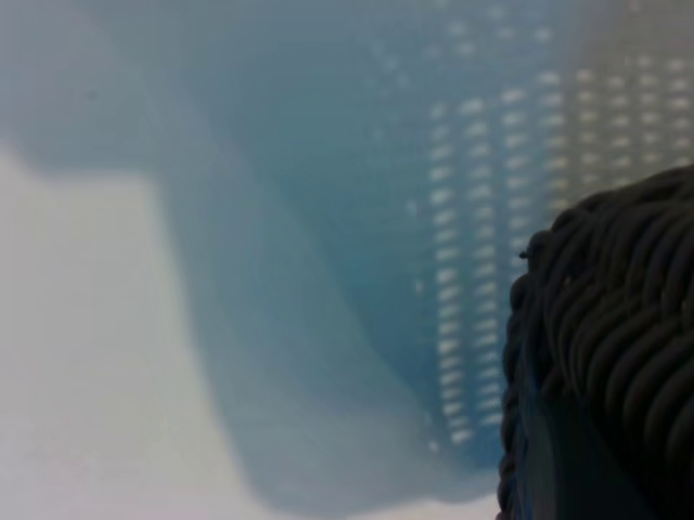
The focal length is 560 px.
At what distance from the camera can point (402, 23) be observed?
0.483 feet

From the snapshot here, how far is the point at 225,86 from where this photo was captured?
0.452ft

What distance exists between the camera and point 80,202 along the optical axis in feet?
0.449

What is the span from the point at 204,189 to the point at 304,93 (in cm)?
3.6

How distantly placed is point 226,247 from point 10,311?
5.5 cm

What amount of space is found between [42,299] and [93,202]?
0.095ft

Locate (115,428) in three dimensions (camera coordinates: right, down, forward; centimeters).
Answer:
(-6.9, 5.3, 16.3)

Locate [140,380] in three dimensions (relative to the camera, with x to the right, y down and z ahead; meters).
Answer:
(-0.061, 0.038, 0.160)

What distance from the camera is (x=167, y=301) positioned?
0.154 m

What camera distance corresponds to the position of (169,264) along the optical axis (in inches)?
5.92

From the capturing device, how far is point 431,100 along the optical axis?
0.518 ft

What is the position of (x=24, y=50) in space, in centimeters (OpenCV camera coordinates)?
(-7.1, -4.2, 12.1)

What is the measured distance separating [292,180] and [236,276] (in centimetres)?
3.2

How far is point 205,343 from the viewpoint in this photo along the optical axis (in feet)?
0.535

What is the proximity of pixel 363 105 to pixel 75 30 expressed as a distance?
0.230ft

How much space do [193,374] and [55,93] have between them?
8.4cm

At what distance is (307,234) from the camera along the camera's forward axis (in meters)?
0.161

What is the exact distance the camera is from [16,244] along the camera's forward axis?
136 mm
